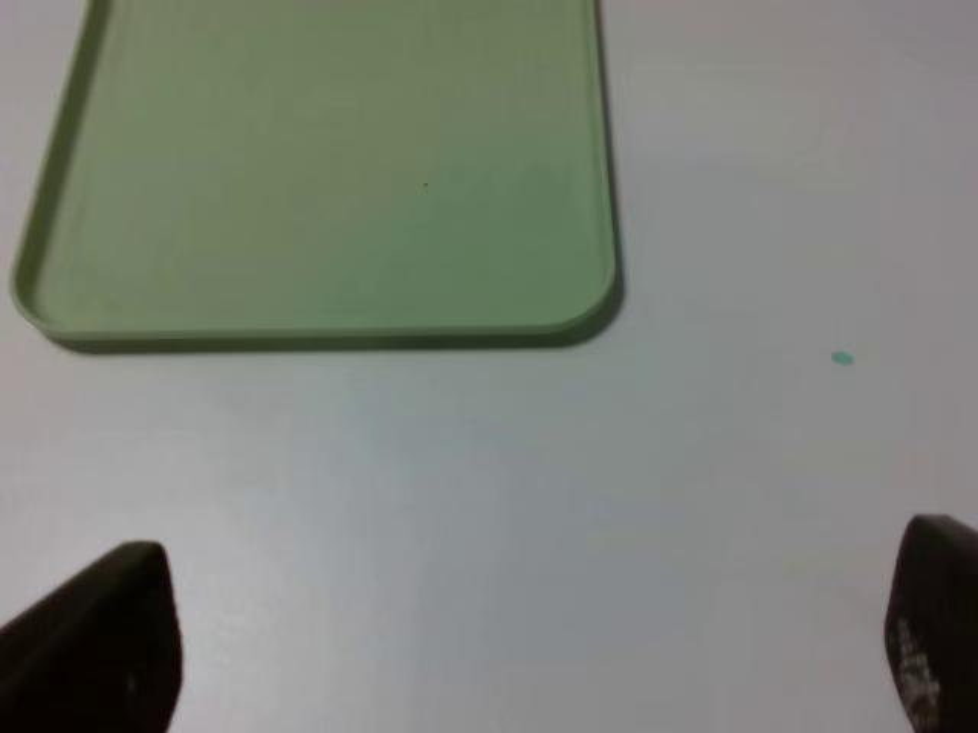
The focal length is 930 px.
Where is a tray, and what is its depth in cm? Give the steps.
Location: (323, 170)
Edge pixels: (40, 176), (612, 176)
Size in the image = 612 - 40 = 572 px
True size ≈ 26.8 cm
Depth = focal length * true size / size in the image = 930 * 26.8 / 572 = 43.6 cm
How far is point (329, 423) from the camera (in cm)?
38.6
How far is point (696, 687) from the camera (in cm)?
33.3
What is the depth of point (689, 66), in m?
0.481
